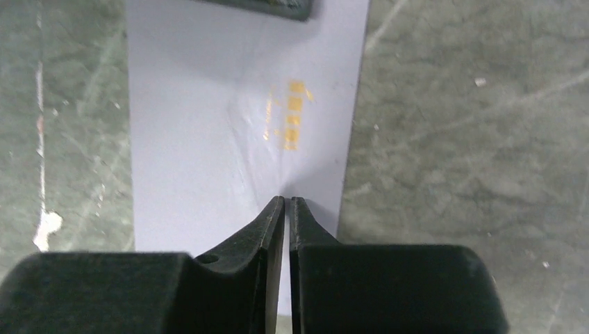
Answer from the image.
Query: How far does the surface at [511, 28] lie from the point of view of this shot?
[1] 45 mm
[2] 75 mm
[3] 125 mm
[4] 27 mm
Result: 3
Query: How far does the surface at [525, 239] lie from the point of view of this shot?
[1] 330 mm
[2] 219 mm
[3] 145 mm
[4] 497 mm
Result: 3
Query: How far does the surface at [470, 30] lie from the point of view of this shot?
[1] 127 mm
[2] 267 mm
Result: 1
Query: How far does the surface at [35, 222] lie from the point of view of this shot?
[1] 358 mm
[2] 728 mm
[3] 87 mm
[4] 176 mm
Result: 4
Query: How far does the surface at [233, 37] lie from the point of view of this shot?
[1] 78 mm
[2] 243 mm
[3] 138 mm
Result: 3
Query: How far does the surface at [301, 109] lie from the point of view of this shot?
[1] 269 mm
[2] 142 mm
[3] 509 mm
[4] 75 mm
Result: 2
